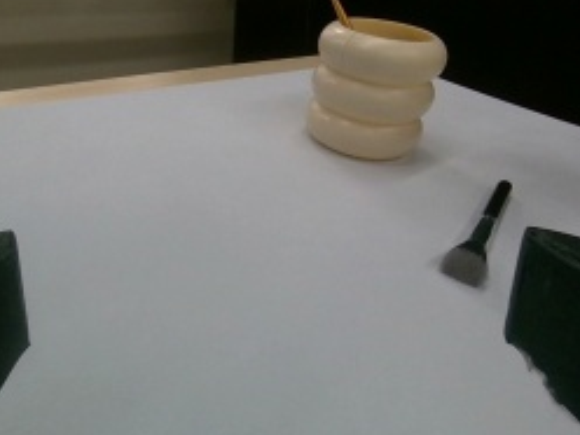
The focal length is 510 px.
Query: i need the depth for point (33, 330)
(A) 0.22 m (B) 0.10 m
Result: (A) 0.22 m
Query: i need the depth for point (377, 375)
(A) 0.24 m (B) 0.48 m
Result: (A) 0.24 m
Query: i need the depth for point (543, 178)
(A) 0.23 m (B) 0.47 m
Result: (B) 0.47 m
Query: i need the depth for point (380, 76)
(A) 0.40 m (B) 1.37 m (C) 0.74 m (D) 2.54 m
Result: (A) 0.40 m
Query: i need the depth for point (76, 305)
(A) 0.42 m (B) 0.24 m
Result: (B) 0.24 m
